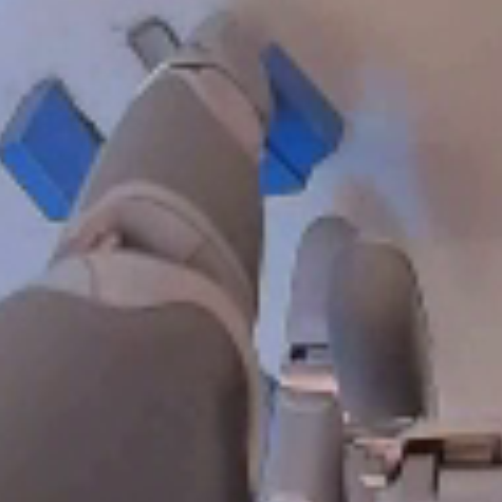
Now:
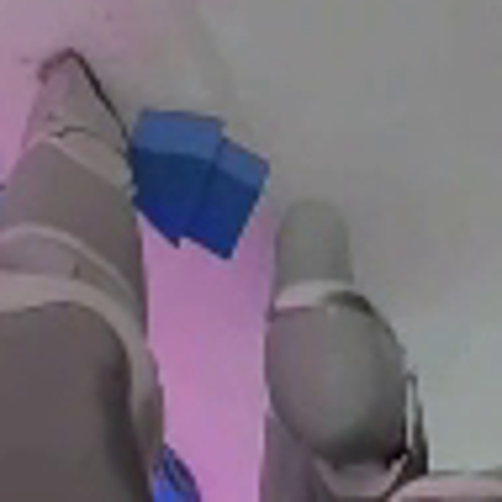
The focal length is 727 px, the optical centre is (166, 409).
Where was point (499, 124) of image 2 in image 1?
out of view
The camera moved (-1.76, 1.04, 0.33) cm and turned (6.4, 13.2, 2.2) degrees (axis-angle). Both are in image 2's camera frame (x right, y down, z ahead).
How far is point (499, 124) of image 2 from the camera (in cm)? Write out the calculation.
Match in image 1: out of view, so can't triangulate
Depth ≈ 12.9 cm
